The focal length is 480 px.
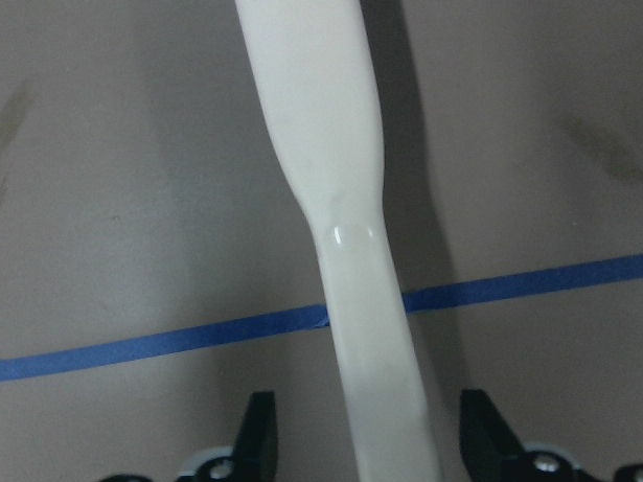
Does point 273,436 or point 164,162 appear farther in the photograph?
point 164,162

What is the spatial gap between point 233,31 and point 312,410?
0.556 ft

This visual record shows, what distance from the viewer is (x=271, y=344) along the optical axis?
217 mm

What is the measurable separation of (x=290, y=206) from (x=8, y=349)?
0.150 meters

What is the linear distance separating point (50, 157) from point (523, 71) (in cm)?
20.9

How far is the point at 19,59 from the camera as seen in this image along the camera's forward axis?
21.9 cm

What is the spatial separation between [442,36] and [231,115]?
9.5 centimetres

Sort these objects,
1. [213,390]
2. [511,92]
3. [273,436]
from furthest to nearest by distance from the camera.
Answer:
1. [213,390]
2. [511,92]
3. [273,436]

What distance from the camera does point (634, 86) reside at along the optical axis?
0.641 feet

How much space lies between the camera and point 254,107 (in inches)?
8.29

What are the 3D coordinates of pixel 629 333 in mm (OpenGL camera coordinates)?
(131, -39, -202)

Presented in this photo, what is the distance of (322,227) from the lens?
150 mm

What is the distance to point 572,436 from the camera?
0.208 metres

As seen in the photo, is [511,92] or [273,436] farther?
[511,92]

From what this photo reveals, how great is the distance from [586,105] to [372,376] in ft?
0.475

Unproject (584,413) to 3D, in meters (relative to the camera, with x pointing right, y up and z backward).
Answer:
(0.114, -0.075, -0.207)

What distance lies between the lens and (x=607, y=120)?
197mm

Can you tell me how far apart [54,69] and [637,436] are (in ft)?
0.989

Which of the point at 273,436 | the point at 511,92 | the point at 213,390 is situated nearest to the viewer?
the point at 273,436

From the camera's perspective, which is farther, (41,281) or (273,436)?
(41,281)

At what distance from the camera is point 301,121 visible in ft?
0.490

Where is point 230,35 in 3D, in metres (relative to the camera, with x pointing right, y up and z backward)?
(-0.039, 0.088, -0.209)

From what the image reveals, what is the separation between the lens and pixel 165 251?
0.219 metres
